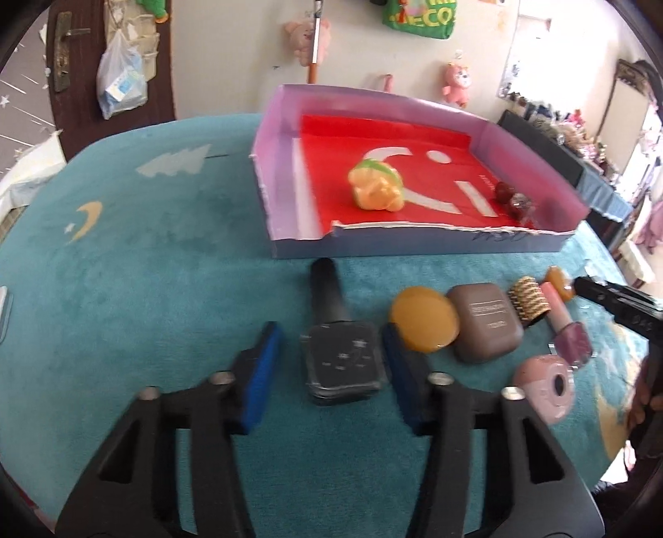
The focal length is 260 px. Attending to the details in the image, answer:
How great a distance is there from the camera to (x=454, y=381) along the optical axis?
0.071 meters

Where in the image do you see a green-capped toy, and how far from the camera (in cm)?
(375, 188), 17.0 cm

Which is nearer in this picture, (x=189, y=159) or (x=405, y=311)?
(x=405, y=311)

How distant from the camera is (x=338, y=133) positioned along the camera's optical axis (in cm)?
28.5

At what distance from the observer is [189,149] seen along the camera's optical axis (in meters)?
0.254

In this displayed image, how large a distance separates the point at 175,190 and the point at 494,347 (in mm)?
267

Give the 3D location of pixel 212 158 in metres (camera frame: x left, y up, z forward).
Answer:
(0.125, 0.114, 0.239)

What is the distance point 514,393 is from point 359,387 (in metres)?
0.060

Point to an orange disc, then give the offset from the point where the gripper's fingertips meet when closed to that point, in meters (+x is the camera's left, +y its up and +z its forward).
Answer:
(425,325), offset (-0.047, 0.005, -0.014)

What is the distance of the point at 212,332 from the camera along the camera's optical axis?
11.9cm

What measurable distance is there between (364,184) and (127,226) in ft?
0.629

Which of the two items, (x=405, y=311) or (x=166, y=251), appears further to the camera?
(x=166, y=251)

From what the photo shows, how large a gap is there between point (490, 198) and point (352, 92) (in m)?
0.205

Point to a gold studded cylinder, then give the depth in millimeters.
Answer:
(531, 304), 127 millimeters

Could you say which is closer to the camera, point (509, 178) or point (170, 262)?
point (170, 262)

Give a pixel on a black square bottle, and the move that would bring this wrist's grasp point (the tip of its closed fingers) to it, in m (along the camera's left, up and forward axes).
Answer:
[342,358], offset (-0.006, -0.004, -0.031)

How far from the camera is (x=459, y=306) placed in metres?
0.126

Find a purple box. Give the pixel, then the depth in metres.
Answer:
(419,244), 0.152 metres

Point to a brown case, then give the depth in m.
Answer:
(487, 329), 0.115 m

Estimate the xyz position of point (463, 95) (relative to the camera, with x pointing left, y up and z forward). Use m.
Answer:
(-0.675, 0.852, 0.951)

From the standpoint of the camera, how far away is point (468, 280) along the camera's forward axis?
6.34 inches

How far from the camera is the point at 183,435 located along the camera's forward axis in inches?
3.21

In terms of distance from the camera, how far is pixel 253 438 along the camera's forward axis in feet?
0.289
